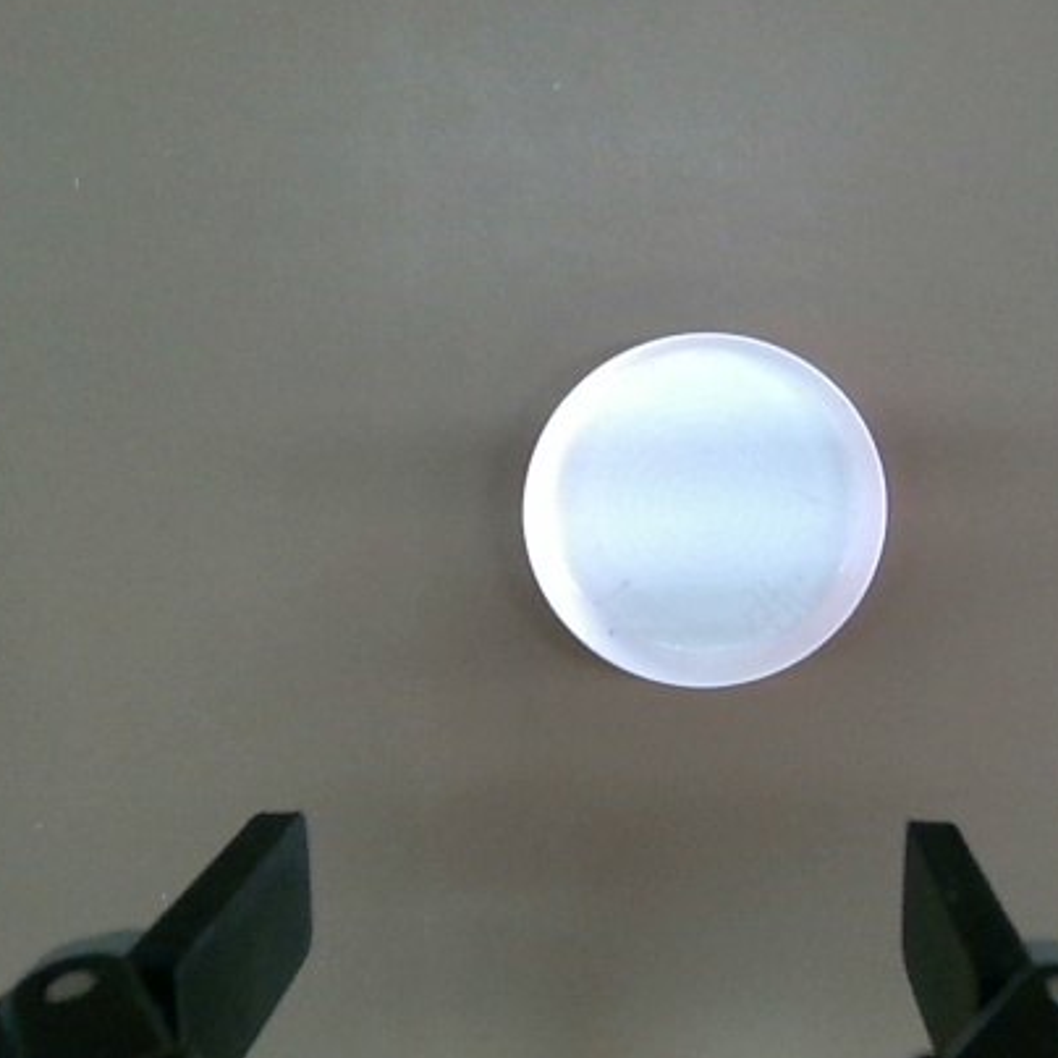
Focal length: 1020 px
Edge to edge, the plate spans 18.5 centimetres.
